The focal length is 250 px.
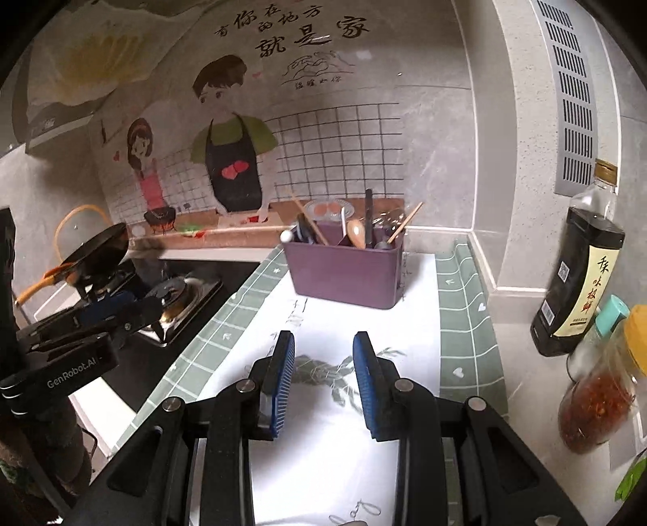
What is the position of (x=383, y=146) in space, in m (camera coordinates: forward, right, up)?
(0.420, 0.116, 0.245)

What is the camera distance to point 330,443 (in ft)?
0.72

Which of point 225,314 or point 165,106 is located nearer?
point 225,314

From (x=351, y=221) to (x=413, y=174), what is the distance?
169 mm

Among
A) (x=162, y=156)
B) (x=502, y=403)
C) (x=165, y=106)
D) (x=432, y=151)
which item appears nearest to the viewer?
(x=502, y=403)

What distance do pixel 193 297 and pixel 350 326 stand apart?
0.34 meters

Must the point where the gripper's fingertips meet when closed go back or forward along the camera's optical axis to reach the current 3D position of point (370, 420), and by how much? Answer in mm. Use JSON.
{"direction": "back", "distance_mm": 58}

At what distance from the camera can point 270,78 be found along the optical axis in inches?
15.37

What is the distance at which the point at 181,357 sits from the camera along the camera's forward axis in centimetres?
34.0

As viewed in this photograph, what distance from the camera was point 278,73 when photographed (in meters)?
0.38

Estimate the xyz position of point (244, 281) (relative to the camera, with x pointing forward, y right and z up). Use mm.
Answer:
(509, -165, -14)

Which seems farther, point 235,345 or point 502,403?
point 235,345

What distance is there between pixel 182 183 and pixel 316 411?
2.270 ft

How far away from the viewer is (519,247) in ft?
0.83

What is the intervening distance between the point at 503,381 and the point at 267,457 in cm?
27.8

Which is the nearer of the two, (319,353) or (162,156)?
(319,353)

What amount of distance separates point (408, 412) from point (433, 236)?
47.5 centimetres

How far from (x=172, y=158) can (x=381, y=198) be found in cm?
60.1

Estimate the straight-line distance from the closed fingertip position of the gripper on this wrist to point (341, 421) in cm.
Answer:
16.9

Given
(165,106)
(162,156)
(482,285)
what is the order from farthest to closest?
(162,156), (165,106), (482,285)

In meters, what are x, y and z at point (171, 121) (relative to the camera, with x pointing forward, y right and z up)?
(0.504, -0.426, 0.430)

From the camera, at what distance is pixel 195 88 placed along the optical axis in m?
0.43

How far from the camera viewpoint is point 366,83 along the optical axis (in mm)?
354

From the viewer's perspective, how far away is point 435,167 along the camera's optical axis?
409 mm

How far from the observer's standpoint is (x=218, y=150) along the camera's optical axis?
525mm

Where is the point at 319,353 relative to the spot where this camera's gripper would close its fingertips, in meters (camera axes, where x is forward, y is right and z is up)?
(0.204, -0.005, -0.071)

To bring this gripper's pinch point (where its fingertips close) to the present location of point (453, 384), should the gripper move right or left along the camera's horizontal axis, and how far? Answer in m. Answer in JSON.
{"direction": "right", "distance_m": 0.156}
